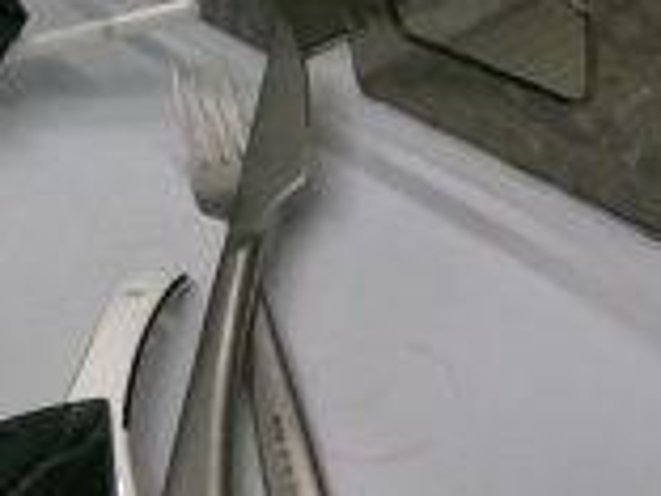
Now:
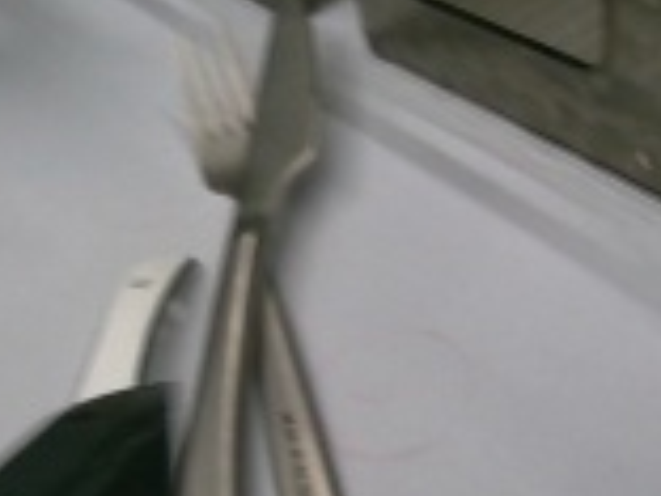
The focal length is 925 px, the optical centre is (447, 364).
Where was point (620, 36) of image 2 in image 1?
[602, 73]
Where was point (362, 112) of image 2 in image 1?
[352, 146]
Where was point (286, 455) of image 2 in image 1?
[274, 455]
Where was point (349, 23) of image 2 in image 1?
[343, 66]
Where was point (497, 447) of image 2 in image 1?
[481, 451]
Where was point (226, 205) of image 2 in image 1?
[219, 227]
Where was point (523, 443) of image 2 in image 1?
[506, 447]
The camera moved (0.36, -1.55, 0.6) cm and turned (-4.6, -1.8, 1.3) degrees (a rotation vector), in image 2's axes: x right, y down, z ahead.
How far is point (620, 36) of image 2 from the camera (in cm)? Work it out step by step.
Match in image 1: (602, 73)
Lens distortion: small
With the camera's turn undone = (602, 73) rotated by (4.6, 1.8, -1.3) degrees = (629, -17)
Shift in y = -17 - 36 = -53 px
Pixels from centre = -17 - 364 = -381 px
Depth = (focal length * move down - pixels from centre * move ahead) / shift = (925 * (-1.55) - (-381) * 0.6) / (-53) = (-1433.75 - (-228.6)) / (-53) = -1205.15 / (-53) = 22.7 cm
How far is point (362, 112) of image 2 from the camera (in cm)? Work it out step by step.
Match in image 1: (352, 146)
Lens distortion: small
With the camera's turn undone = (352, 146) rotated by (4.6, 1.8, -1.3) degrees = (374, 69)
Shift in y = 69 - 112 = -43 px
Pixels from centre = 69 - 364 = -295 px
Depth = (focal length * move down - pixels from centre * move ahead) / shift = (925 * (-1.55) - (-295) * 0.6) / (-43) = (-1433.75 - (-177)) / (-43) = -1256.75 / (-43) = 29.2 cm
